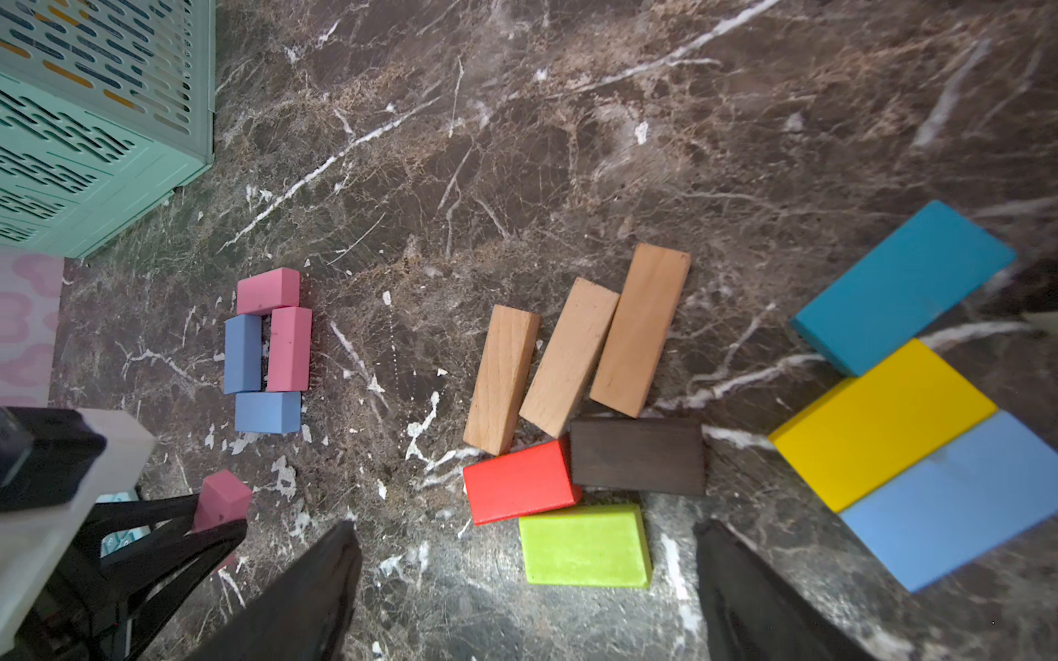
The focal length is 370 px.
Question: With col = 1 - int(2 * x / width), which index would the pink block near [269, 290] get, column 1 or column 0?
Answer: Column 1

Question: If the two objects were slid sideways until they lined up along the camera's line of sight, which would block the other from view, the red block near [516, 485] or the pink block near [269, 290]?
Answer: The red block

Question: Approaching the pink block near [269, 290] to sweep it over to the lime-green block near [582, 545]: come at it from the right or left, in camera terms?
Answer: Left

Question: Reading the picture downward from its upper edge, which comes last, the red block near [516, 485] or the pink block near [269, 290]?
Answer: The red block

